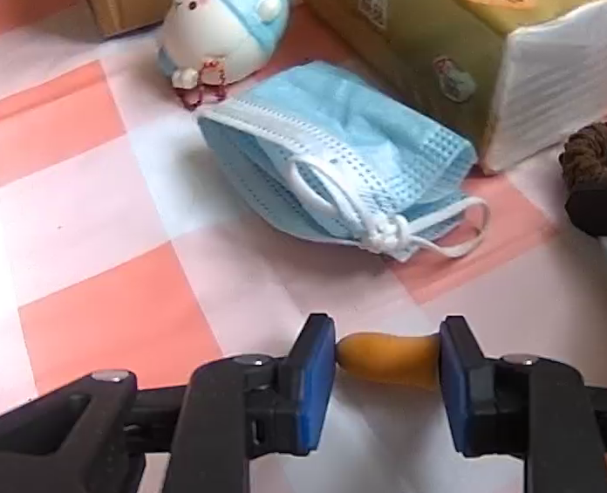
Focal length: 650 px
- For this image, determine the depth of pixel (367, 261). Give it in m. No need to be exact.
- 0.19 m from the camera.
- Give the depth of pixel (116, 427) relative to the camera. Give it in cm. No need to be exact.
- The depth is 9 cm.
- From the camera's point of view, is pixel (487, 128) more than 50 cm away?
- No
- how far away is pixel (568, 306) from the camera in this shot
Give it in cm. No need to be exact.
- Roughly 18 cm from the viewpoint.
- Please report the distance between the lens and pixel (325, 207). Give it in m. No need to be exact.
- Approximately 0.17 m.
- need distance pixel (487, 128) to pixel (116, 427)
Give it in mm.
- About 151 mm apart.
